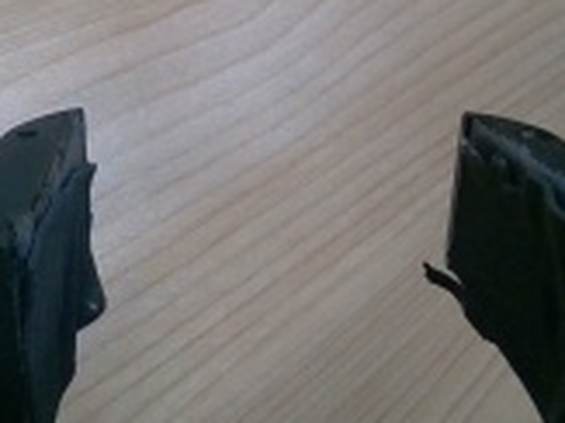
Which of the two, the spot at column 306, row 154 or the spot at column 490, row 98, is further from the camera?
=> spot at column 490, row 98
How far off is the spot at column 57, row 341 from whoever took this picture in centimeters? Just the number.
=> 8.5
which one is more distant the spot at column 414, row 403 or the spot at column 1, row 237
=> spot at column 414, row 403
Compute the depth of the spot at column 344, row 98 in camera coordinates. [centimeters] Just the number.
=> 20.1
